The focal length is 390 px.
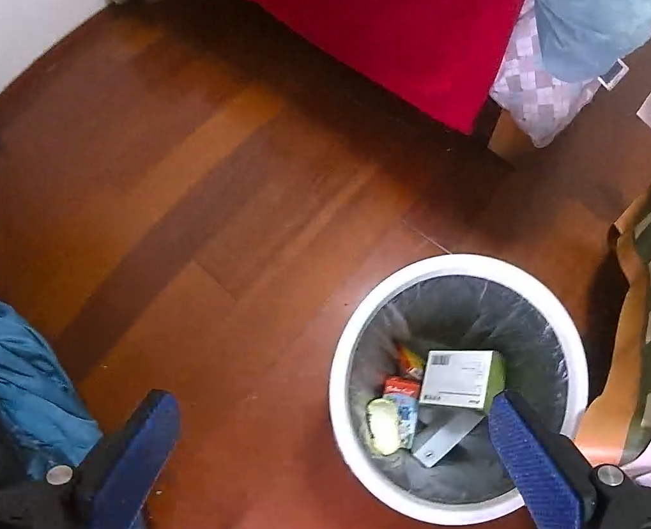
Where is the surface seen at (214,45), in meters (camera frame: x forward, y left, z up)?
(0.959, 0.314, 0.624)

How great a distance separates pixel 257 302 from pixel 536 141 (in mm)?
543

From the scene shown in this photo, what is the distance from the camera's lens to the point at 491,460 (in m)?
0.38

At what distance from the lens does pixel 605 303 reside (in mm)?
610

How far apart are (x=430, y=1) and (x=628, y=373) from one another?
1.885 feet

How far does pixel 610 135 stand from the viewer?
0.79 m

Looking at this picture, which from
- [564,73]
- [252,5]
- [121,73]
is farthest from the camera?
[252,5]

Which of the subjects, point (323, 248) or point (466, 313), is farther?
point (323, 248)

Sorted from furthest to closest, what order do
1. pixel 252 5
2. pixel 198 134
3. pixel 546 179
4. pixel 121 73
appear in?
pixel 252 5
pixel 121 73
pixel 198 134
pixel 546 179

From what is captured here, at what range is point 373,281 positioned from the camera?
2.146ft

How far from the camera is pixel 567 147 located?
0.76m

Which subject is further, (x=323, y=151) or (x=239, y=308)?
(x=323, y=151)

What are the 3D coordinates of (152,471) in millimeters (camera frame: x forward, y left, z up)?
(87, 47, -55)

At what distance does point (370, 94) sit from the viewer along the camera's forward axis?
2.740 ft

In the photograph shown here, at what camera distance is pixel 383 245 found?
67.9 centimetres

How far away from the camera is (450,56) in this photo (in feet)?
1.84

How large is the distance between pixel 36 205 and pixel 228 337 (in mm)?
641

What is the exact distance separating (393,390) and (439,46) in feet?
1.77

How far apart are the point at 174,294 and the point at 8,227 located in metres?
0.57

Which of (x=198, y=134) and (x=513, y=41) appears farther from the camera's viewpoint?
(x=198, y=134)

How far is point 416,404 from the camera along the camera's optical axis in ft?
1.52

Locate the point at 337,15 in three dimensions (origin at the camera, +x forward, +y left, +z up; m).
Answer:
(0.649, -0.022, 0.485)

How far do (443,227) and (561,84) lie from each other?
333mm
